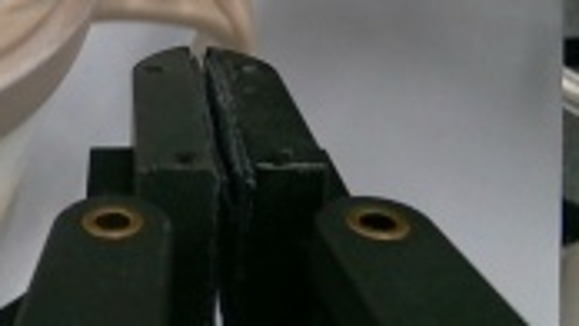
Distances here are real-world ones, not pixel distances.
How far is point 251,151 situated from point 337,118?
0.146 m

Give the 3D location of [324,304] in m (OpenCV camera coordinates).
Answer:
(0.003, 0.014, 0.075)

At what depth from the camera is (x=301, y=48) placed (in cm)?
23.3

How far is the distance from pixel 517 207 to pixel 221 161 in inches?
6.94

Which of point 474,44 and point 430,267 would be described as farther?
point 474,44

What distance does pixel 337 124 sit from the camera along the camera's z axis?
8.93 inches

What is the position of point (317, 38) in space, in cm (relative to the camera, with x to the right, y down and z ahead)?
(0.8, -4.1, 23.9)

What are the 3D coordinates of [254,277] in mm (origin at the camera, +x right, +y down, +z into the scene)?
(-4, 13, 85)

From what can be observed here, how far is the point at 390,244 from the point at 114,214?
2.8cm

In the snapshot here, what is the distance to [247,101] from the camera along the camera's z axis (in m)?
0.096

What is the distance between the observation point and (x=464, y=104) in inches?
10.10

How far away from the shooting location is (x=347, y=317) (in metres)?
0.069

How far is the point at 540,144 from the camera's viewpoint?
0.869 feet

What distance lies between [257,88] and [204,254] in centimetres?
2.7

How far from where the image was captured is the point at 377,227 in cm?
7.9

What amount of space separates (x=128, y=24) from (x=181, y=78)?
112 millimetres

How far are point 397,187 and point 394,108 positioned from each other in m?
0.028

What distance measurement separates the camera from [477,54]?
0.271 m

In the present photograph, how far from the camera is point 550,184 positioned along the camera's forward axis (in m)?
0.258

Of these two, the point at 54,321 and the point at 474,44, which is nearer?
the point at 54,321
